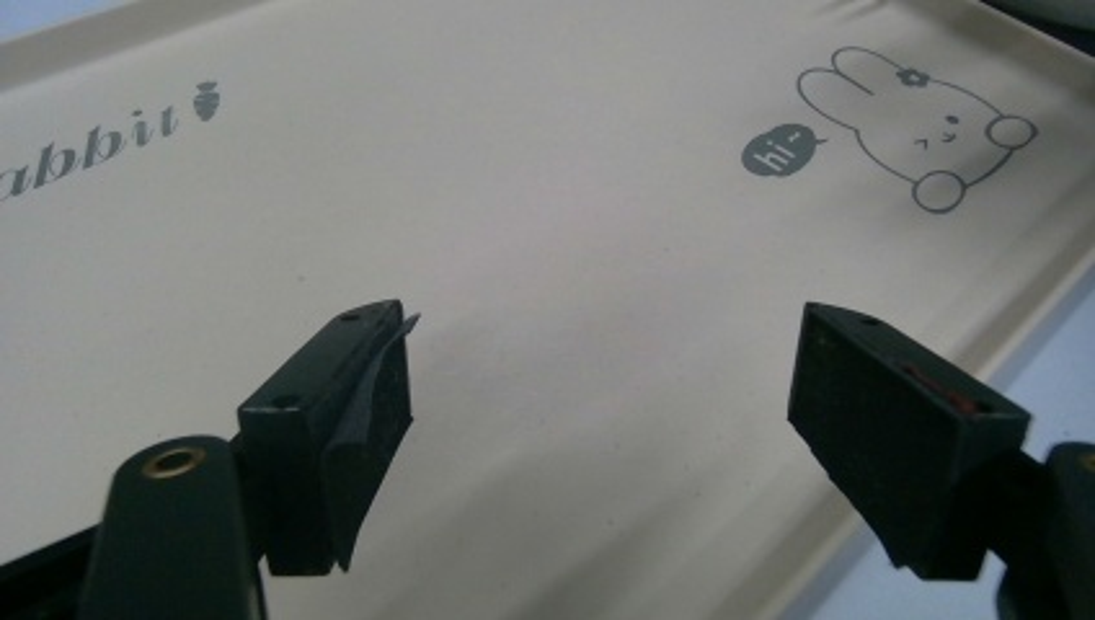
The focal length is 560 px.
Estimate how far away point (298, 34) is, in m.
0.209
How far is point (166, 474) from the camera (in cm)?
6.1
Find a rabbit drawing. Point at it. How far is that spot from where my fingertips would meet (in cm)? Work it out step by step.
Where the fingertips would meet: pixel (595, 347), depth ≈ 11.4 cm
Rabbit drawing: pixel (918, 122), depth ≈ 19.5 cm
Forward = object depth - fingertip depth = 19.5 - 11.4 = 8.1 cm
Right of the fingertips ≈ 12.0 cm
Down from the fingertips ≈ -7.3 cm
Distance = sqrt(forward^2 + right^2 + down^2) = sqrt(8.1^2 + 12.0^2 + (-7.3)^2) = 16.2 cm
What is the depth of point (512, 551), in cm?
12.0
